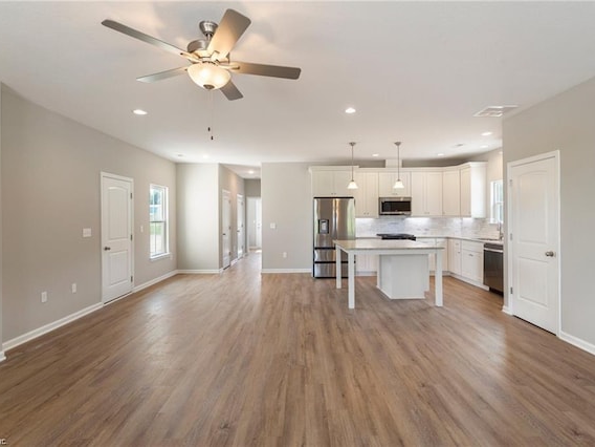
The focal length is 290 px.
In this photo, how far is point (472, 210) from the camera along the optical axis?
19.5 feet

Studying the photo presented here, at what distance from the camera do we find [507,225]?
387cm

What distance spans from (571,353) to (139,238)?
6397mm

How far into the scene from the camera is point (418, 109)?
3561 millimetres

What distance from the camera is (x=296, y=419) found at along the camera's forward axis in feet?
6.33

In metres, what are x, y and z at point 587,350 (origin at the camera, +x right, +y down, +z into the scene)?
(2.87, 1.26, 2.78)

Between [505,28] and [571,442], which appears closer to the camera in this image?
[571,442]

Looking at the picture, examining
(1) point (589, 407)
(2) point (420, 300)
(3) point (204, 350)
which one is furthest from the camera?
(2) point (420, 300)

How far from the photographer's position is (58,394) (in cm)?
228

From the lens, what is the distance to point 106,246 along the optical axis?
182 inches

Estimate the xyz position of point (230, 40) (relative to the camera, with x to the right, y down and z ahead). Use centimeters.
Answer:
(-41, -112, 177)

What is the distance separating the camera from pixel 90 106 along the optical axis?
3494mm

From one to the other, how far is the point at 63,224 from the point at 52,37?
250 centimetres

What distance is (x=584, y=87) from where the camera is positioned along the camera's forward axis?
2.82 m

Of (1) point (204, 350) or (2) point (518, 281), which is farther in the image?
(2) point (518, 281)

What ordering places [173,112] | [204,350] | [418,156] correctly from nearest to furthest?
[204,350]
[173,112]
[418,156]

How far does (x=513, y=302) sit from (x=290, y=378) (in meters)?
3.29

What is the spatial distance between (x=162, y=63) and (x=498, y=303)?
5.35 m

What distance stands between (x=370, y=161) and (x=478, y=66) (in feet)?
14.5

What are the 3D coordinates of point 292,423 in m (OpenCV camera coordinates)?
(-0.03, 1.31, 1.89)

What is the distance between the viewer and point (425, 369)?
2511 mm

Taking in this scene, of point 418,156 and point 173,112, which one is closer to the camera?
point 173,112

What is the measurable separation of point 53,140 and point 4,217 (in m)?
1.17
